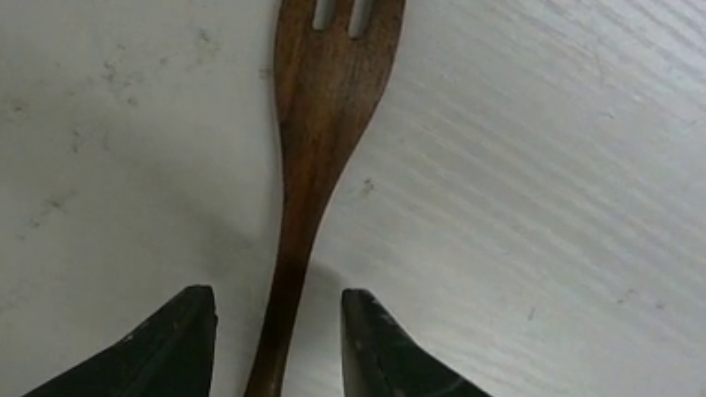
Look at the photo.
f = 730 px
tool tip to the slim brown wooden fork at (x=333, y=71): 5 centimetres
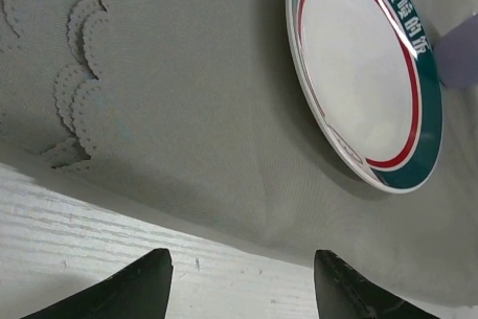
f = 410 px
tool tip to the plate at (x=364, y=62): 24 centimetres
